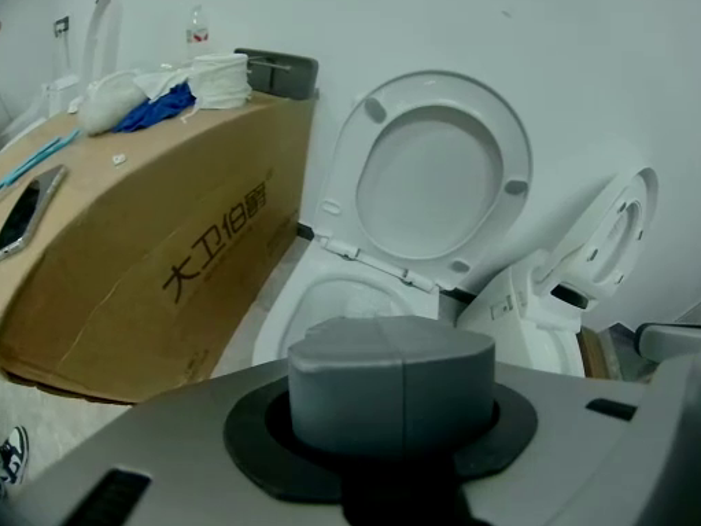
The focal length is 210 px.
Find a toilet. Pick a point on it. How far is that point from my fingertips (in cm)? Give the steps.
Where the fingertips would meet: pixel (395, 340), depth ≈ 11.0 cm
Toilet: pixel (427, 183), depth ≈ 35.7 cm
Ahead = object depth − fingertip depth = 35.7 − 11.0 = 24.7 cm
Right of the fingertips ≈ 7.4 cm
Down from the fingertips ≈ -16.3 cm
Distance = √(ahead² + right² + down²) = √(24.7² + 7.4² + (-16.3)²) = 30.5 cm
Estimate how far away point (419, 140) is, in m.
0.318
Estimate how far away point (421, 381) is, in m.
0.069
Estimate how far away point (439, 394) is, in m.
0.068
